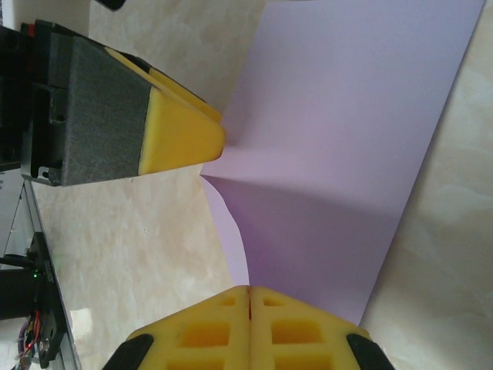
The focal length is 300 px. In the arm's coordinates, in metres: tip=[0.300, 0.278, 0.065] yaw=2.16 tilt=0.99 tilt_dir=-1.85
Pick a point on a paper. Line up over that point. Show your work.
Paper: pixel (333, 113)
Spot straight below the gripper: (330, 291)
Error right in the picture: about 0.008 m
Error up in the picture: about 0.080 m
Picture right, in the arm's axes = (cos(yaw), sin(yaw)) = (cos(2.16), sin(2.16)) = (-0.556, 0.831)
Picture up, in the arm's axes = (-sin(yaw), cos(yaw)) = (-0.831, -0.556)
Move = error right * picture right + error up * picture up = 0.008 * (-0.556, 0.831) + 0.080 * (-0.831, -0.556) = (-0.071, -0.038) m
Goal = tip + move = (0.300, 0.278) + (-0.071, -0.038) = (0.229, 0.240) m
Length of the move = sqrt((-0.071)^2 + (-0.038)^2) = 0.081 m
Lined up already (within 0.02 m)? 0.081 >= 0.02, so no
